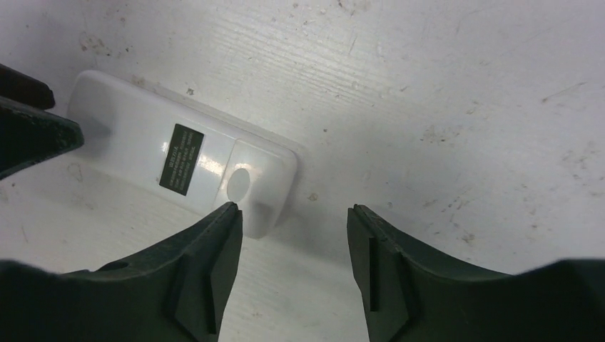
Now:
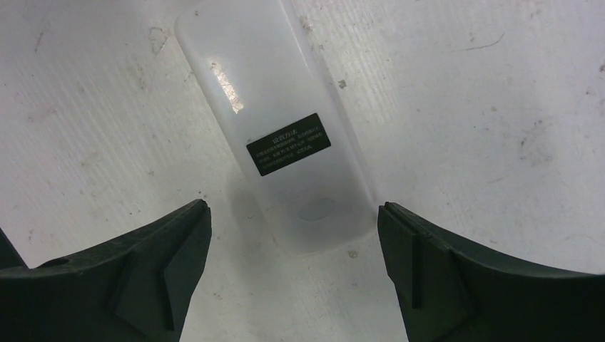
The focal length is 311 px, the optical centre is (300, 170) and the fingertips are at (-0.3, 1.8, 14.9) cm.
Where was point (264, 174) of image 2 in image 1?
[185, 193]
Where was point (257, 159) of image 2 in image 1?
[173, 187]
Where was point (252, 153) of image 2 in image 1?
[167, 185]
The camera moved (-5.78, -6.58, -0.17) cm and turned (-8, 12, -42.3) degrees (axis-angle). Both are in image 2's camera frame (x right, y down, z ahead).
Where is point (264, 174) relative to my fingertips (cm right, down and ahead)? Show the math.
In image 1: (185, 193)
Lens distortion: small
With the camera's turn undone = (185, 193) rotated by (8, -12, 42.3) degrees = (140, 34)
Parallax in y = 34 - 174 = -140 px
Pixels from centre = 34 - 170 = -136 px
Depth = (focal length * move down - pixels from centre * move ahead) / parallax = (311 * (-6.58) - (-136) * (-0.17)) / (-140) = (-2046.38 - 23.12) / (-140) = -2069.5 / (-140) = 14.8 cm
Right of the camera = (x - centre x) * depth / focal length = (264 - 300) * 14.8 / 311 = -1.7 cm
Down from the camera = (y - centre y) * depth / focal length = (174 - 170) * 14.8 / 311 = 0.2 cm
From the fingertips = (right, down, depth) - fingertips = (-1.7, 0.2, 14.8) - (-0.3, 1.8, 14.9) = (-1.4, -1.6, -0.1) cm
Between the fingers? maybe
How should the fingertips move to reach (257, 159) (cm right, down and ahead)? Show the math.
In image 1: (173, 187)
Lens distortion: small
With the camera's turn undone = (173, 187) rotated by (8, -12, 42.3) degrees = (133, 19)
Parallax in y = 19 - 159 = -140 px
Pixels from centre = 19 - 170 = -151 px
Depth = (focal length * move down - pixels from centre * move ahead) / parallax = (311 * (-6.58) - (-151) * (-0.17)) / (-140) = (-2046.38 - 25.67) / (-140) = -2072.05 / (-140) = 14.8 cm
Right of the camera = (x - centre x) * depth / focal length = (257 - 300) * 14.8 / 311 = -2.0 cm
Down from the camera = (y - centre y) * depth / focal length = (159 - 170) * 14.8 / 311 = -0.5 cm
From the fingertips = (right, down, depth) - fingertips = (-2.0, -0.5, 14.8) - (-0.3, 1.8, 14.9) = (-1.7, -2.3, -0.1) cm
Between the fingers? no
